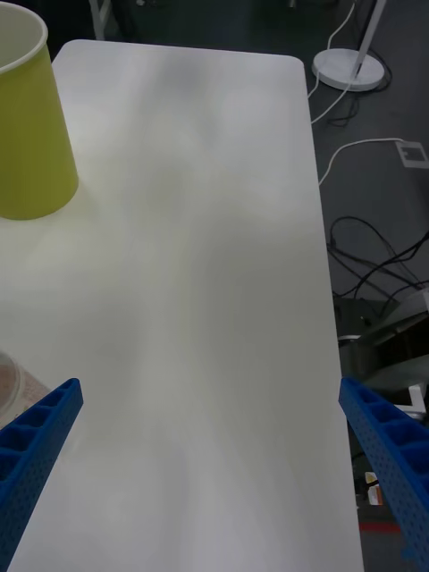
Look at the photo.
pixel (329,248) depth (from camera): 1603 millimeters
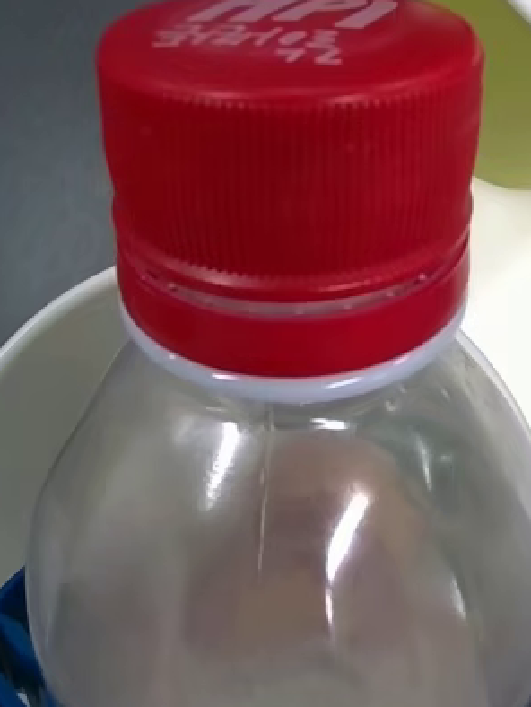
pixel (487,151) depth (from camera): 403 millimeters
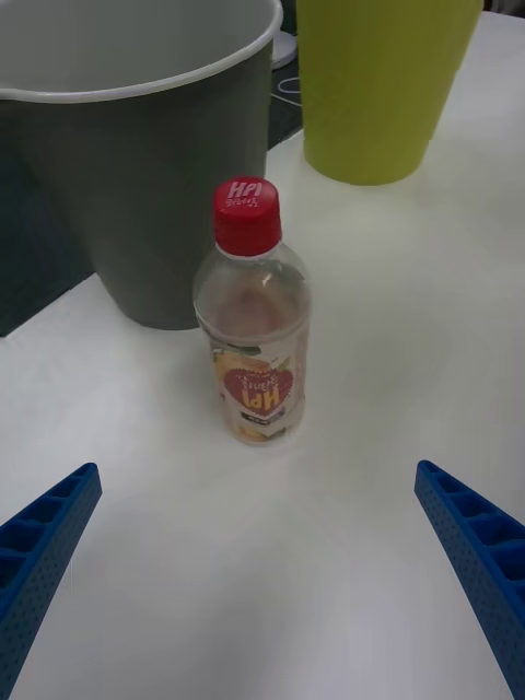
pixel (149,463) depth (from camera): 340 millimeters
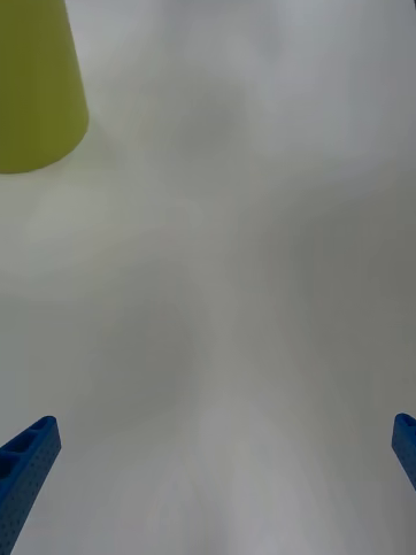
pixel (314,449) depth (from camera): 342 millimeters
